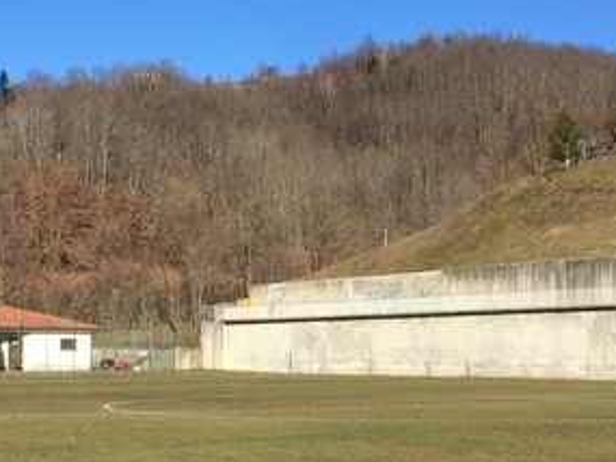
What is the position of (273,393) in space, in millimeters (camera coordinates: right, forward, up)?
(-1228, 38113, -5791)

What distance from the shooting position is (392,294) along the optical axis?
58.2 metres

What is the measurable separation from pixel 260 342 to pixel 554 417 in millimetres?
43975

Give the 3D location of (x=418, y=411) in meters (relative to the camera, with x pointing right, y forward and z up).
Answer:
(2.75, 27.18, -4.54)

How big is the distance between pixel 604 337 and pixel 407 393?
1460 cm

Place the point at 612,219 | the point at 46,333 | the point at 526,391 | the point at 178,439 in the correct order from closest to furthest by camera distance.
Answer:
the point at 178,439, the point at 526,391, the point at 612,219, the point at 46,333

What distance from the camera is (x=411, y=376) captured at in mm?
55507

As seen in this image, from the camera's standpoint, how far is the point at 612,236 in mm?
59541

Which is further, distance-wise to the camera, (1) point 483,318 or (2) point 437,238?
(2) point 437,238

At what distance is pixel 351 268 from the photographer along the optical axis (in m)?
76.5

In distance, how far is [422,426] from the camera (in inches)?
871

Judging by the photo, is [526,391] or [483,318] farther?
[483,318]

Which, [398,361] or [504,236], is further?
[504,236]

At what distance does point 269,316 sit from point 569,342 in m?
22.1

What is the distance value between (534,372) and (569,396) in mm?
16517

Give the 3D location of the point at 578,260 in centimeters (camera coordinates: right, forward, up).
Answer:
(1202, 4958, -138)

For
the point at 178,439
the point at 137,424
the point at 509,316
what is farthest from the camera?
the point at 509,316

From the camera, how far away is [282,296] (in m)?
66.2

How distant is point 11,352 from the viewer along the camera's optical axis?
77338 millimetres

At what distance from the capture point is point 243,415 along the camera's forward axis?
86.4ft

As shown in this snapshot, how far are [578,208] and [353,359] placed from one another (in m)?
20.6

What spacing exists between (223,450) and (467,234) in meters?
58.0

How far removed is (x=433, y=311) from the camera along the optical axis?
5565cm
